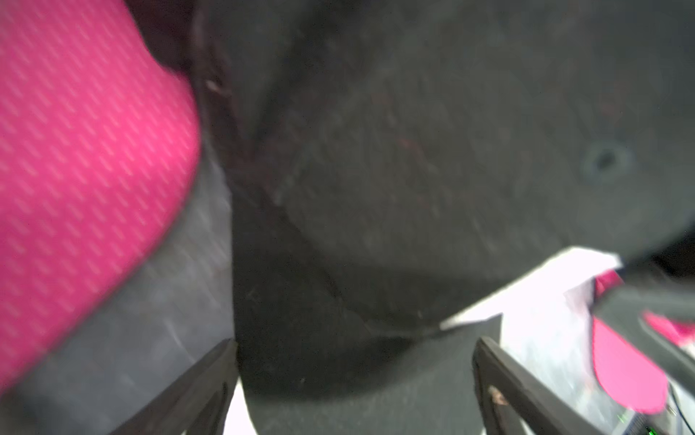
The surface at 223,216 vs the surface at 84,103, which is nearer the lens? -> the surface at 84,103
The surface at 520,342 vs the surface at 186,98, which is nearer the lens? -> the surface at 186,98
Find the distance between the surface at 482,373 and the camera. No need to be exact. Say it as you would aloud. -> nine centimetres
